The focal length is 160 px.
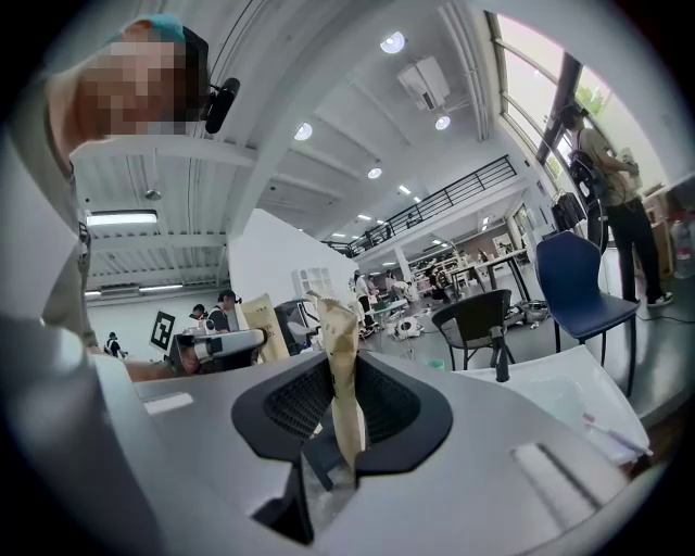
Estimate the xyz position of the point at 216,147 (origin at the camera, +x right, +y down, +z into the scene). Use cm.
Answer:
(-123.5, -116.7, 105.3)

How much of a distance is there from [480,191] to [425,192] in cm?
189.6

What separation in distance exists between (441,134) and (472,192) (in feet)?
7.470

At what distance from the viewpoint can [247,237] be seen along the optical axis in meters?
2.795

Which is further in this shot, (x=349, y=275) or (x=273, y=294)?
(x=349, y=275)

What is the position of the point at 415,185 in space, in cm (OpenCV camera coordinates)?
(240.9, -318.0, 535.7)

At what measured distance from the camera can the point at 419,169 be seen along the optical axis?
196.14 inches

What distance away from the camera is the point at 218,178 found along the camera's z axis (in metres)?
1.499

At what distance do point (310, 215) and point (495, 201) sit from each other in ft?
22.931

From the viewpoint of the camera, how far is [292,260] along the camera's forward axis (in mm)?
3746

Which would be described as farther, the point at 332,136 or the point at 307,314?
the point at 332,136

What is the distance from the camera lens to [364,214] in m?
6.669

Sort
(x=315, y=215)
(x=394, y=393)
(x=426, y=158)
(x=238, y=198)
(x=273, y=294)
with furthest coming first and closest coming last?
(x=315, y=215) > (x=426, y=158) > (x=273, y=294) > (x=238, y=198) > (x=394, y=393)

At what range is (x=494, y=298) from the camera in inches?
27.14

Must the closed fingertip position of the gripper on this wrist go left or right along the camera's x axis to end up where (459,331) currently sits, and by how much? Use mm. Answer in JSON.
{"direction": "right", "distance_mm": 635}

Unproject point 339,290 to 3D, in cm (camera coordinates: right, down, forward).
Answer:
(-28.3, 52.1, 466.3)

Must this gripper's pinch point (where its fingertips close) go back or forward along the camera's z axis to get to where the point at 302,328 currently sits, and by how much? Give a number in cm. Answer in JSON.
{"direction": "forward", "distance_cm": 182.1}

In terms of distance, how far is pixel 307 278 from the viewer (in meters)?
3.918

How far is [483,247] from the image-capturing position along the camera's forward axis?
4978 mm

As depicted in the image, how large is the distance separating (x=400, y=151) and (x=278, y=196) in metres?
4.797

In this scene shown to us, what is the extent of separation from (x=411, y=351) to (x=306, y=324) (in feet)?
4.854

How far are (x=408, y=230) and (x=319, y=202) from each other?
12.605ft

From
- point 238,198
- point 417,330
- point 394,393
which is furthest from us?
point 417,330

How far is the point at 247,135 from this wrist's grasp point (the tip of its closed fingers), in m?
2.021

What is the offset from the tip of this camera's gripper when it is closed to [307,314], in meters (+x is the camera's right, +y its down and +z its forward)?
(-0.608, 0.573, 2.253)

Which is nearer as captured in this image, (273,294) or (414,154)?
(273,294)

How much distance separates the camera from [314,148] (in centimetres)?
419.5
